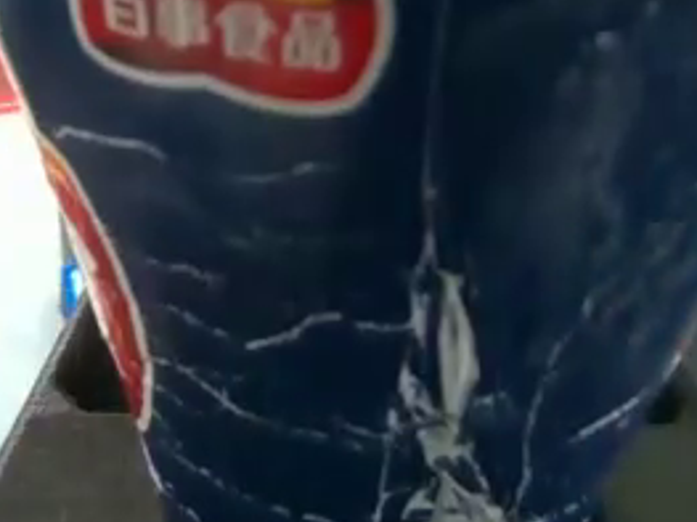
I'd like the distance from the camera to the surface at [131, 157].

4.6 cm

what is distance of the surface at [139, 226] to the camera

4.9 cm

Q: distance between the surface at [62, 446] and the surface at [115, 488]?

0.7 cm

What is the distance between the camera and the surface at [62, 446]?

7.5 cm

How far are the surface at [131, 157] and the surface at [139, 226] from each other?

0.5 cm

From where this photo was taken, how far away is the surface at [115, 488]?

7.2 cm

